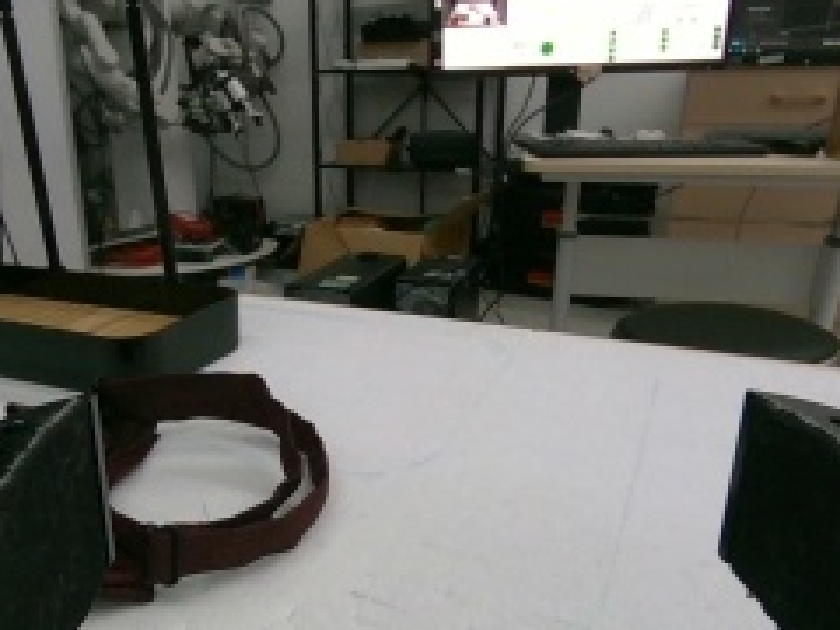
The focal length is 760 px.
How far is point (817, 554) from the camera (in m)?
0.081
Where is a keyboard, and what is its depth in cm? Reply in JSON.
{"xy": [544, 145], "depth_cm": 150.0}
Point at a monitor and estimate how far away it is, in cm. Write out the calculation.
Pixel: (512, 29)
Opposite edges: (439, 28), (726, 28)
Size in the image = 726 - 439 = 287 px
Physical size ≈ 58.1 cm
Depth = focal length · physical size / size in the image = 760 · 58.1 / 287 = 153.9 cm
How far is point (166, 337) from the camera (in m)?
0.360
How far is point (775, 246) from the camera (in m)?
1.746
